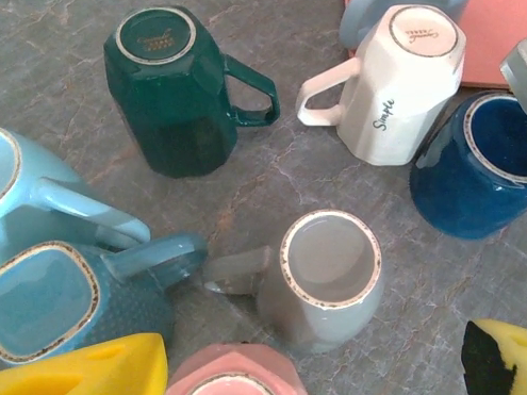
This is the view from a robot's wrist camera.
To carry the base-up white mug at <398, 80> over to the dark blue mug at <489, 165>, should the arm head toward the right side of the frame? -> Yes
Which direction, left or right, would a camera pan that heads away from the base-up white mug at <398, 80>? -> Left
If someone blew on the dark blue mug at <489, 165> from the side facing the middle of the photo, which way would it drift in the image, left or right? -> Right
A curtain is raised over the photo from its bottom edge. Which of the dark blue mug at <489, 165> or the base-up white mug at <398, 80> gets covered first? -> The dark blue mug
